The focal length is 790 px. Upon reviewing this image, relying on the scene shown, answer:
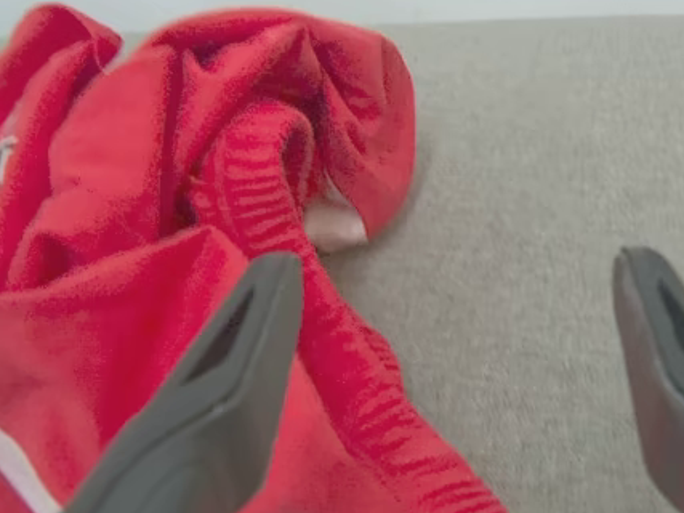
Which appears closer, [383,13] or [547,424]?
[547,424]

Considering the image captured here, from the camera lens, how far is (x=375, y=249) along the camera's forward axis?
252 millimetres

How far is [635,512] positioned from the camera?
165 millimetres

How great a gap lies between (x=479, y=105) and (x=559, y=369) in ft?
0.491

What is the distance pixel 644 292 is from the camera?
0.309 feet

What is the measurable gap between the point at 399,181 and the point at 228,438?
0.570ft

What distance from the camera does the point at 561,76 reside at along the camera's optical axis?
32.9 cm

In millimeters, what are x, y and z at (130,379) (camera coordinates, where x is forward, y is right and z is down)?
(177, -44, 26)

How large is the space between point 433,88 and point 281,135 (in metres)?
0.154

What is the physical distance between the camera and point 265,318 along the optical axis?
101 mm

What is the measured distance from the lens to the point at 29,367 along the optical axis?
174mm

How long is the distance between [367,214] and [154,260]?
0.287 ft

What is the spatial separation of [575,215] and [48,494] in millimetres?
165

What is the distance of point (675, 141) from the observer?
26.8 centimetres

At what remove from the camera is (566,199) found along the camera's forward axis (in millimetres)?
251

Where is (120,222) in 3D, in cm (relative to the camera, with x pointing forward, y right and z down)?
(18.2, -4.7, -0.8)

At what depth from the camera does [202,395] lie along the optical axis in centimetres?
8.9

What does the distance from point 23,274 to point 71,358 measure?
0.023 m

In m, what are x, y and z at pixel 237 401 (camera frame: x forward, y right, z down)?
(0.089, -0.011, 0.016)
